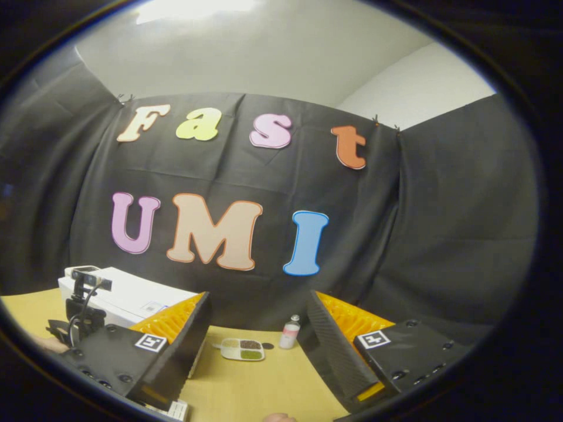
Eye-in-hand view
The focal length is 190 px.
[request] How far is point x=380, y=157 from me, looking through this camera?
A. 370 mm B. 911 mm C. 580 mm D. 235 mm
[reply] B
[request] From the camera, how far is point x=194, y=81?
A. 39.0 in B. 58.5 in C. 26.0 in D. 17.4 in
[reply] B
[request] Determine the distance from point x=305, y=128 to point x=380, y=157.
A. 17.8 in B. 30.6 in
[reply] A
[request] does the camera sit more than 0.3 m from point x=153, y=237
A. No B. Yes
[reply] B
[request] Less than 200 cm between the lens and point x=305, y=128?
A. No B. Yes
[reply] B
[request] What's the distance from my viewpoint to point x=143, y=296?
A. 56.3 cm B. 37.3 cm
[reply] B
